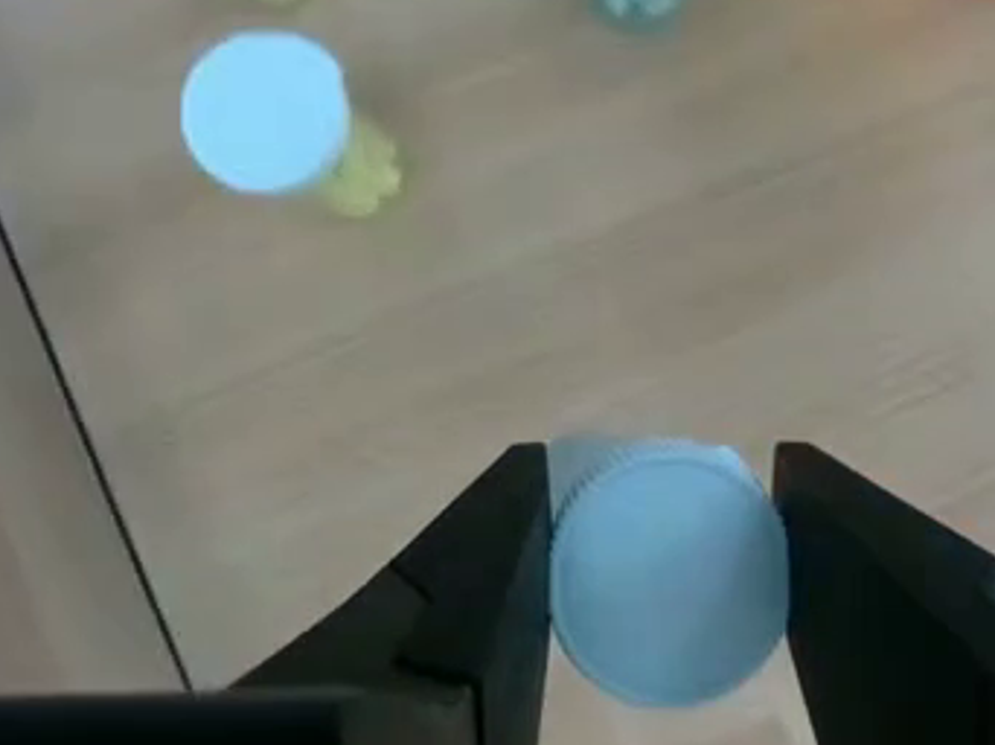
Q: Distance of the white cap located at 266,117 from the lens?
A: 15 centimeters
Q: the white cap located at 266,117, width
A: 3 centimeters
